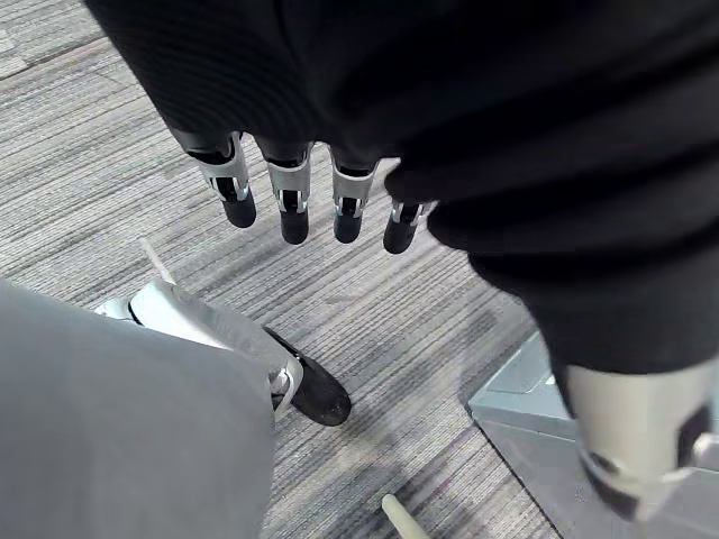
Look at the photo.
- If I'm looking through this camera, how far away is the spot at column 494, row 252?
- approx. 8.9 cm
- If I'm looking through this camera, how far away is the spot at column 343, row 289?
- approx. 57.6 cm
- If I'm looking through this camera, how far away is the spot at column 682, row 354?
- approx. 8.6 cm
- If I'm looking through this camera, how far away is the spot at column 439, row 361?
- approx. 57.1 cm
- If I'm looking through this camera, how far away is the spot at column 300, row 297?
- approx. 56.5 cm
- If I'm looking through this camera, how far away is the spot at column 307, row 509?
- approx. 50.6 cm
